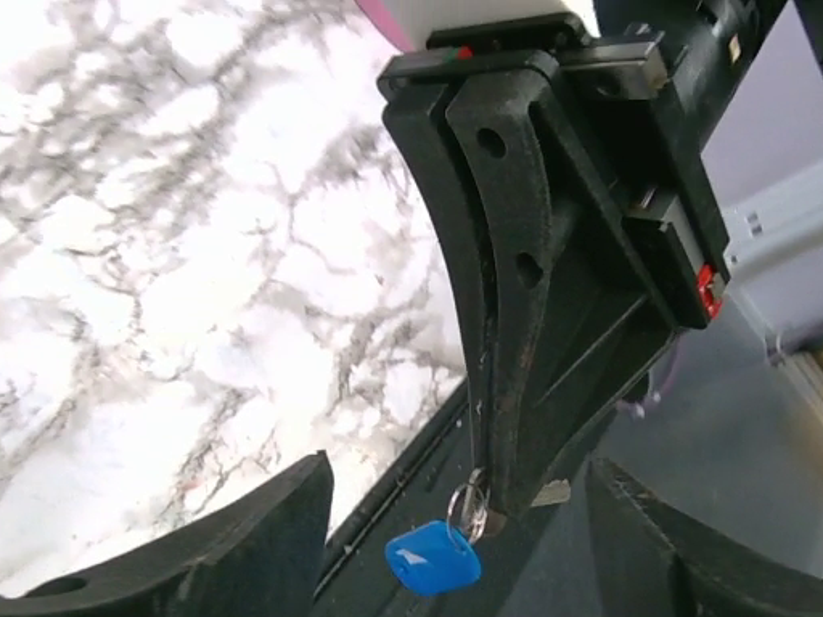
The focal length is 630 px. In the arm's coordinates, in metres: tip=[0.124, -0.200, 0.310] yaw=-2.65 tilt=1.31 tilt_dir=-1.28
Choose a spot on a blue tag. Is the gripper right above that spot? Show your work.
Blue tag: at (433, 559)
Where the gripper would land: (183, 569)
Error right in the image ≈ 0.019 m
Error up in the image ≈ -0.016 m
Image right, in the arm's axes = (cos(yaw), sin(yaw)) = (cos(-2.65), sin(-2.65)) = (-0.882, -0.472)
Image up, in the arm's axes = (-sin(yaw), cos(yaw)) = (0.472, -0.882)
Move = error right · image right + error up · image up = 0.019 · (-0.882, -0.472) + (-0.016) · (0.472, -0.882) = (-0.024, 0.005) m
Goal = tip + move = (0.124, -0.200) + (-0.024, 0.005) = (0.100, -0.195) m
Length of the move = √((-0.024)² + 0.005²) = 0.025 m
Lined up (within 0.02 m)? 0.025 ≥ 0.02, so no
